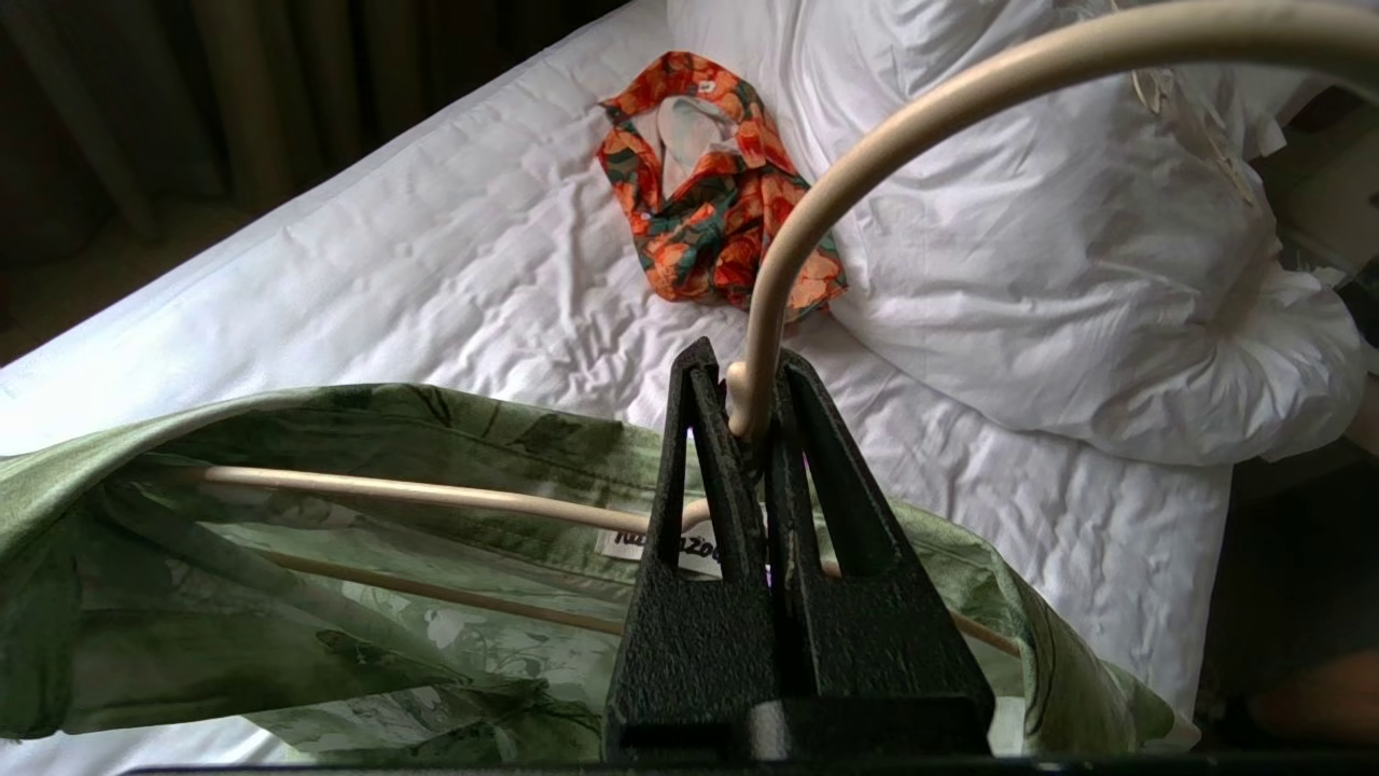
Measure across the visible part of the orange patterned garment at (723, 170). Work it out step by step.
Real span ≈ 22.0 cm
Endpoints: (630, 223), (779, 140)
Span in pixels = √((779 − 630)² + (223 − 140)²) = 171 px
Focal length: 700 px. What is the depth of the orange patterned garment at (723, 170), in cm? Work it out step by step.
Distance = focal length × real span / span in pixels = 700 × 22.0 / 171 = 90.1 cm
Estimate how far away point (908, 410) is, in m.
0.862
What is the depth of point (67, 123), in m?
1.173
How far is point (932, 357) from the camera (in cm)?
85.0
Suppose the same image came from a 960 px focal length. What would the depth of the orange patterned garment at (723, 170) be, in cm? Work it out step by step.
Distance = focal length × real span / span in pixels = 960 × 22.0 / 171 = 123.5 cm
